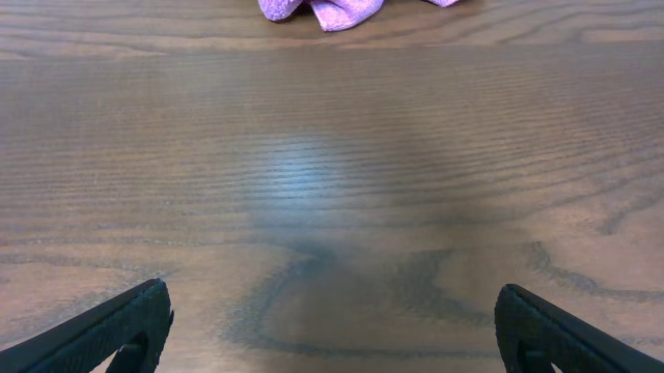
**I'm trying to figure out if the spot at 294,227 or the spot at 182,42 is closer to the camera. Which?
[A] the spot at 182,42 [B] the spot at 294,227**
[B] the spot at 294,227

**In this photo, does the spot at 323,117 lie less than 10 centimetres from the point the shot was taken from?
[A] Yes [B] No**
[B] No

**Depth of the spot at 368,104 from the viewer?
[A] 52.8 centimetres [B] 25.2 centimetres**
[B] 25.2 centimetres

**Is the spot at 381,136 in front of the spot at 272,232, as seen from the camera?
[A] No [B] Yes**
[A] No

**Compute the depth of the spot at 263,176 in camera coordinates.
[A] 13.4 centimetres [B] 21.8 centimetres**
[B] 21.8 centimetres

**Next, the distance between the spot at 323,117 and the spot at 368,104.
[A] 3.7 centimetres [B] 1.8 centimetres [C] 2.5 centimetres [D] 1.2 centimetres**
[A] 3.7 centimetres

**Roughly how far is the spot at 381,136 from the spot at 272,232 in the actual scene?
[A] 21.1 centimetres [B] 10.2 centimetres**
[B] 10.2 centimetres

